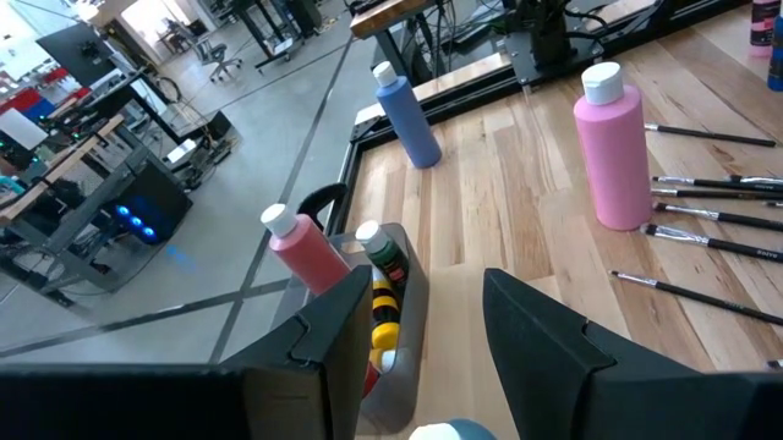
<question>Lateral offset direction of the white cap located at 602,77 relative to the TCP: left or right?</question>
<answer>Right.</answer>
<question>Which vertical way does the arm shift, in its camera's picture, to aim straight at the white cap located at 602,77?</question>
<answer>Up.</answer>
